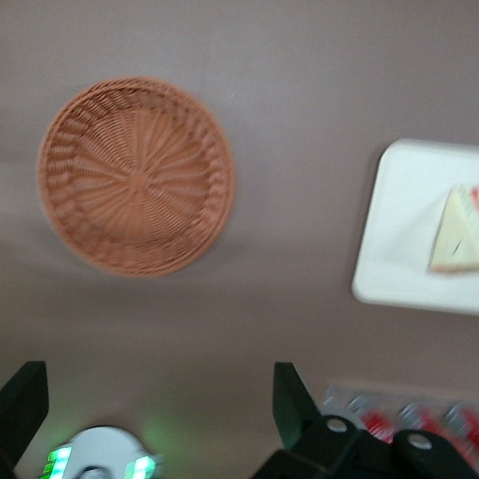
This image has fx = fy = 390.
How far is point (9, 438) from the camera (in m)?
0.117
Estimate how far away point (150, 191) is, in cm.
61.6
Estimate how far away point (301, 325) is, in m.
0.683
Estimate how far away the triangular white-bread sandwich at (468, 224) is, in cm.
67.2
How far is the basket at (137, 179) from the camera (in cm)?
56.5
